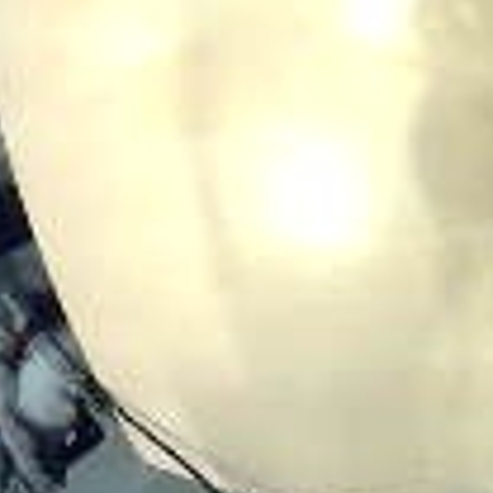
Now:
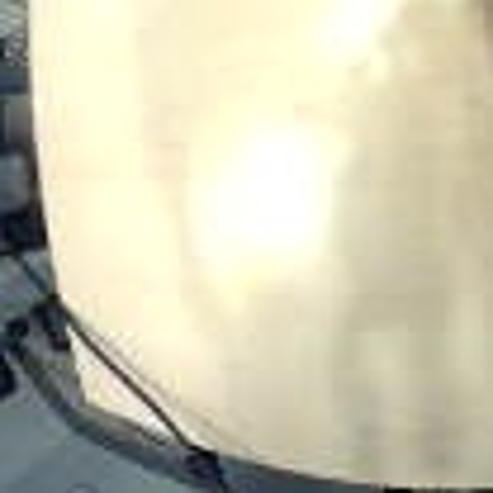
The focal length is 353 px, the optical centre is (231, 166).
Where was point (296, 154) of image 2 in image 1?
[218, 308]
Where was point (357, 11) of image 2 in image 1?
[232, 203]
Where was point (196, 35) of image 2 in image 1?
[130, 221]
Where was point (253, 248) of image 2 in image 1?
[211, 368]
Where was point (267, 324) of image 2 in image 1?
[237, 415]
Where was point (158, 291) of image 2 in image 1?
[162, 392]
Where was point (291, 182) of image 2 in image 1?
[221, 327]
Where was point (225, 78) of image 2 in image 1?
[157, 253]
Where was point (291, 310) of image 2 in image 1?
[249, 407]
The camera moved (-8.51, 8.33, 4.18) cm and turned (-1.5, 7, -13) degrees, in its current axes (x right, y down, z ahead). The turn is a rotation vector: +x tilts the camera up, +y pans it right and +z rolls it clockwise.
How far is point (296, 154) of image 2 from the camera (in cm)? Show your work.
Same point in image 1: (218, 308)
Lens distortion: too large to triangulate
Depth by eye: about 17.1 cm
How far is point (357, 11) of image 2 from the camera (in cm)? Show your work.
Same point in image 1: (232, 203)
Lens distortion: too large to triangulate
Depth by eye: about 15.0 cm
